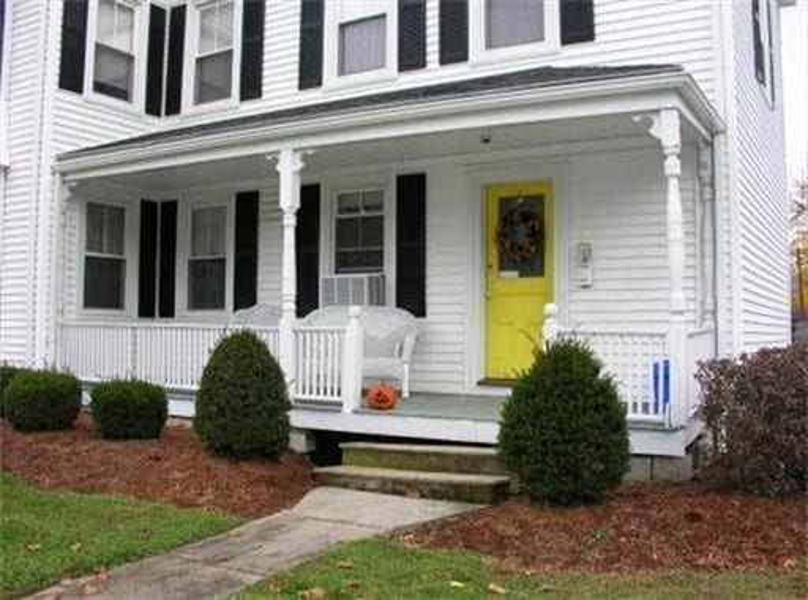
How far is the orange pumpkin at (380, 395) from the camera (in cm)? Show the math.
Edge pixels: (365, 397), (399, 397)
True size: about 32.2 cm
Size in the image = 399 - 365 = 34 px
Focal length: about 840 px
Distance = focal length * true size / size in the image = 840 * 32.2 / 34 = 795.5 cm
